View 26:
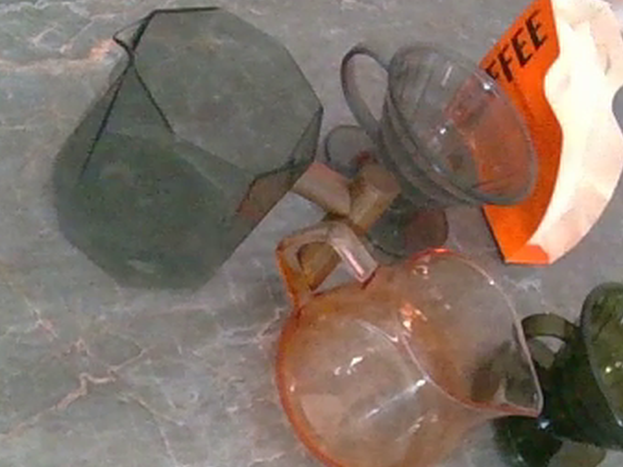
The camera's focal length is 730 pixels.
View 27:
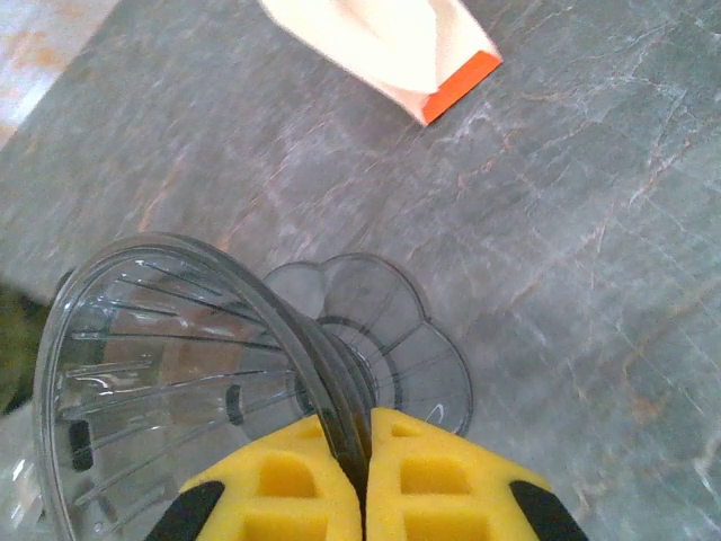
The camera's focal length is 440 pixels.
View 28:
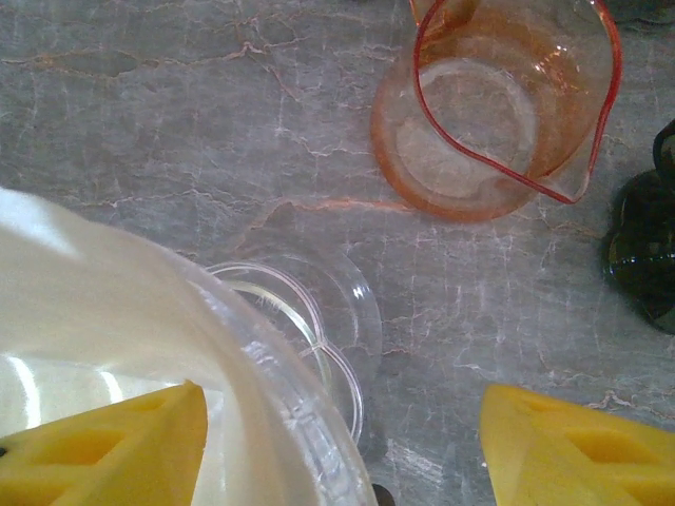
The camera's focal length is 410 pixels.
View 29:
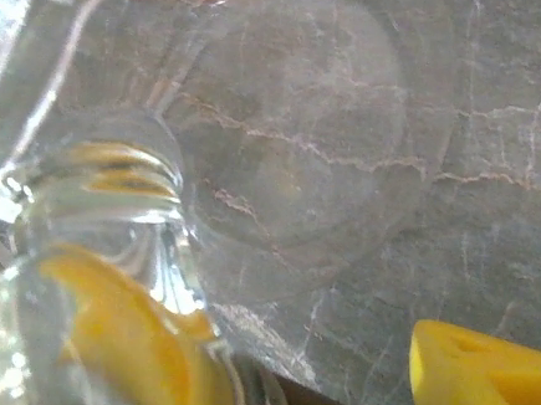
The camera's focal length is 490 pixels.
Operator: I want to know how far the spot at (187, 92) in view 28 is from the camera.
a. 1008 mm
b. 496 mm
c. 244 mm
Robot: c
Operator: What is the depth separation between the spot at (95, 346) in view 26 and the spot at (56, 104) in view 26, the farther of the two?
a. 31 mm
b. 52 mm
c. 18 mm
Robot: b
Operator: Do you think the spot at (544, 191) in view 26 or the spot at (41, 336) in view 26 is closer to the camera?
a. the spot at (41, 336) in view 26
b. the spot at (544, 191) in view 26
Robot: a
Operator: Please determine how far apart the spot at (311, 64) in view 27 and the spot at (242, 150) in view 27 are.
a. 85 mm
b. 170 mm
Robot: a
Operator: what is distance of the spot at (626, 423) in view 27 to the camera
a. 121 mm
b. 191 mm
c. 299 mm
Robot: b
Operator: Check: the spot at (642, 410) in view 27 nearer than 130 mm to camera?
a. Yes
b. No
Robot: b
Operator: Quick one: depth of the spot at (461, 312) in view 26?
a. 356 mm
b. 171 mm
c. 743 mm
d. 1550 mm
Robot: a
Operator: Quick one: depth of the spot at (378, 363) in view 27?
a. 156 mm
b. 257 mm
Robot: b
